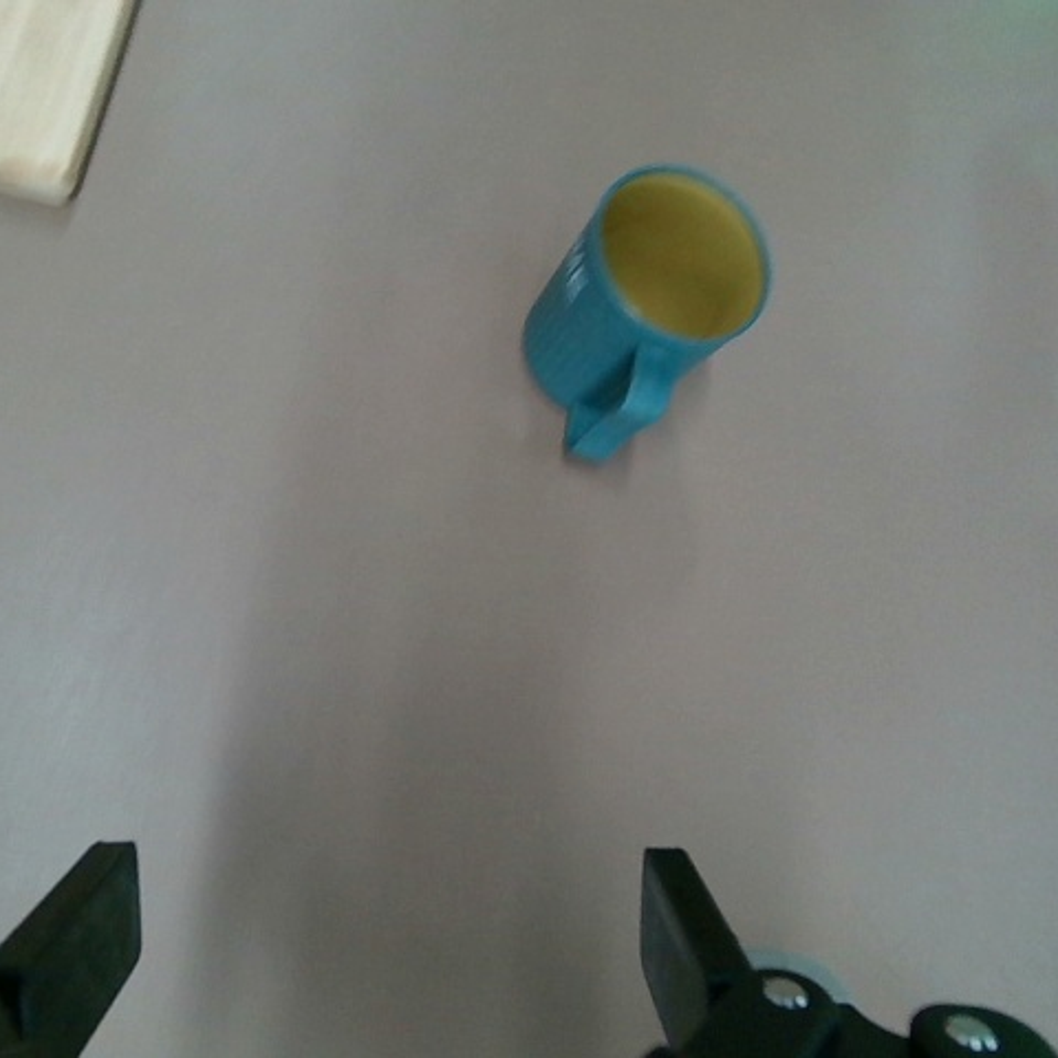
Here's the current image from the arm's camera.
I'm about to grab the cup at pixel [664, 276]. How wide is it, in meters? 0.069 m
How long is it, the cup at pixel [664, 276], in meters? 0.115 m
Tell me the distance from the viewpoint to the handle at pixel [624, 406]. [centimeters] 34.7 cm
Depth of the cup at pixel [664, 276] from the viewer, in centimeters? 38.6 cm
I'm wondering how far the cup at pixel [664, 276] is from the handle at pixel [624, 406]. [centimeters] 8.1 cm
